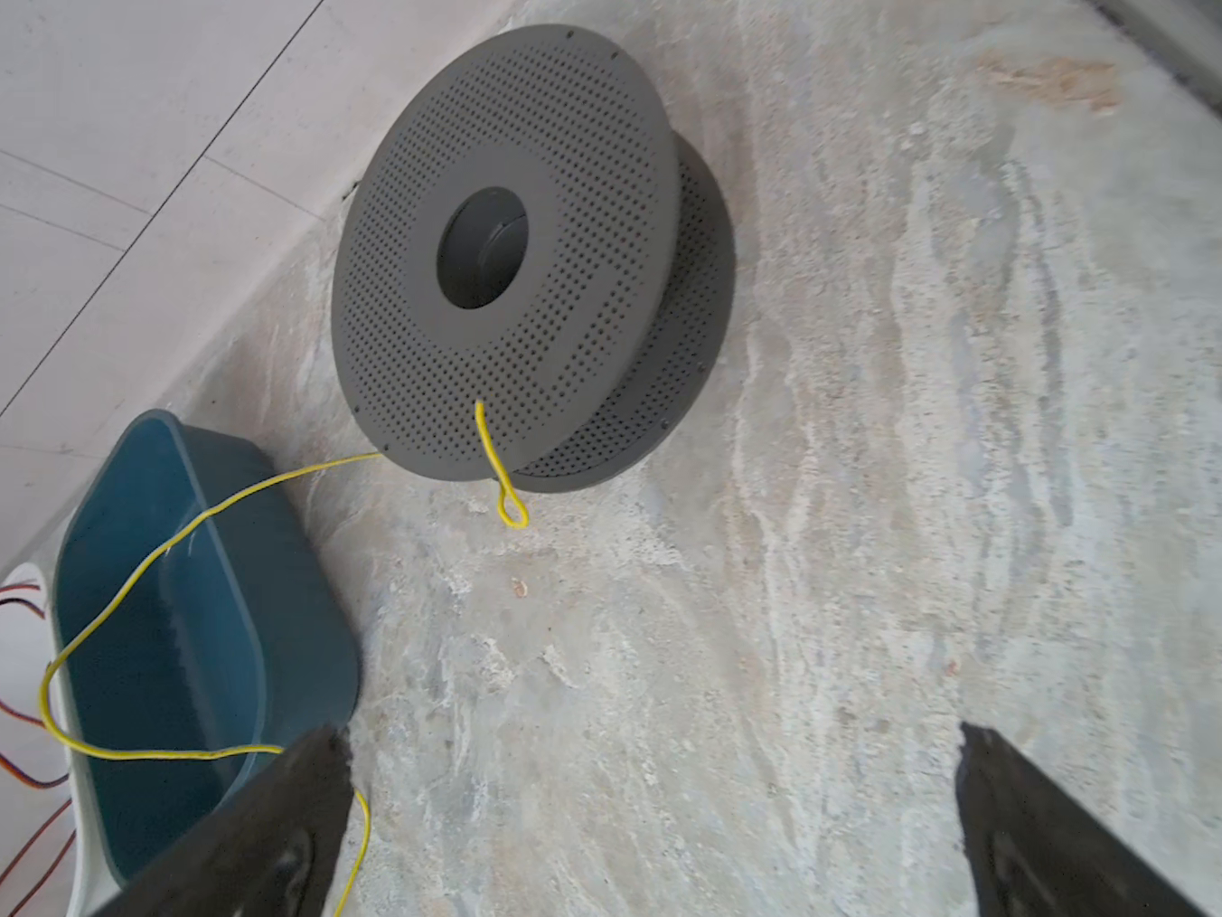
1. In the photo, does the spool lie right or left of the blue bin at x=223, y=658?
right
2. Is the spool closer to the camera than the blue bin at x=223, y=658? Answer closer if so, farther if not.
closer
3. Using the blue bin at x=223, y=658 as the origin, is the spool up or down along the image's vertical axis?
up
4. Quick one: the spool wider than 100 millimeters?
yes
